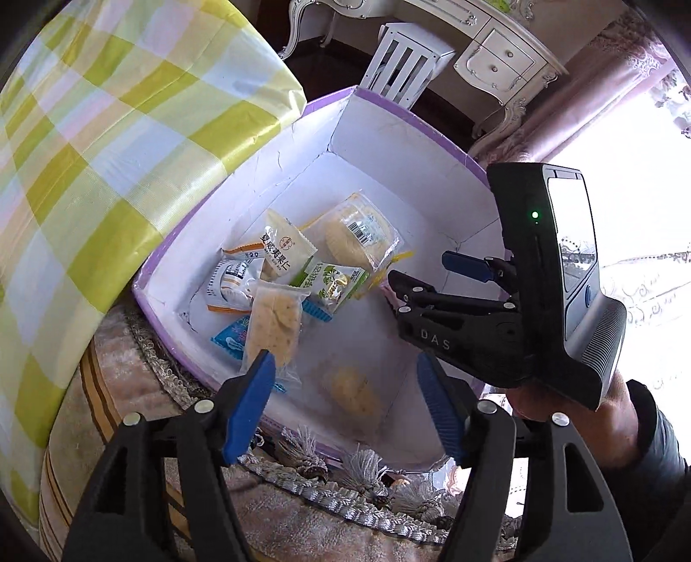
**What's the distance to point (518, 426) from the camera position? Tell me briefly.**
The range from the camera to point (518, 426) is 6.4 cm.

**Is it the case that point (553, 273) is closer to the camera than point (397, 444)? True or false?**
true

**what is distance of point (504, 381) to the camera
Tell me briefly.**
Point (504, 381) has a depth from the camera of 10.2 cm.

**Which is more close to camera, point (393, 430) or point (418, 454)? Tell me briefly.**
Of point (393, 430) and point (418, 454), the lower depth value goes to point (418, 454).

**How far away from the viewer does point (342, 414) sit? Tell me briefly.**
In camera coordinates, point (342, 414) has a depth of 24.3 cm.

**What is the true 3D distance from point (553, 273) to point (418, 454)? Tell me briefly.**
The segment joining point (553, 273) and point (418, 454) has a length of 16.5 cm.

